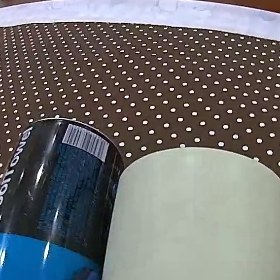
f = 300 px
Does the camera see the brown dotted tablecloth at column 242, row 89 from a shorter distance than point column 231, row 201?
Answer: no
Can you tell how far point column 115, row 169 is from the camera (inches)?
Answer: 5.6 in
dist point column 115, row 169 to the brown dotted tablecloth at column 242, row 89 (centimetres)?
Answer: 15.6 cm
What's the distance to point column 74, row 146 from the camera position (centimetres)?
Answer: 13.4 cm
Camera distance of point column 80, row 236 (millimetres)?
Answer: 113 mm
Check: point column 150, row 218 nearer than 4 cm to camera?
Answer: no
